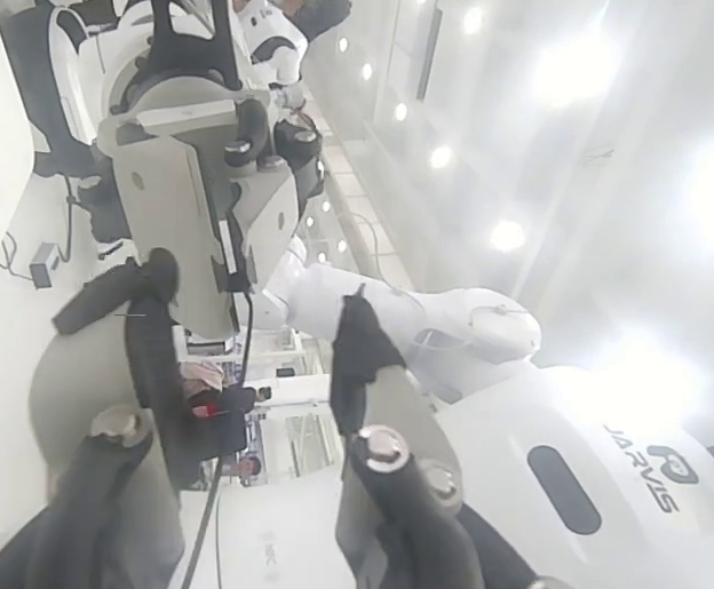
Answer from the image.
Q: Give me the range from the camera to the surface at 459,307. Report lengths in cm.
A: About 59.0 cm
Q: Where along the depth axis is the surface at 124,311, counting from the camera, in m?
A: About 0.106 m
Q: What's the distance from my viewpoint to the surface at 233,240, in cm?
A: About 13.3 cm
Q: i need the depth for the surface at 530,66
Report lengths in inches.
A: About 196.7 in
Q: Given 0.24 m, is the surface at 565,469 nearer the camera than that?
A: No
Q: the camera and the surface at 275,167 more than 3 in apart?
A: Yes
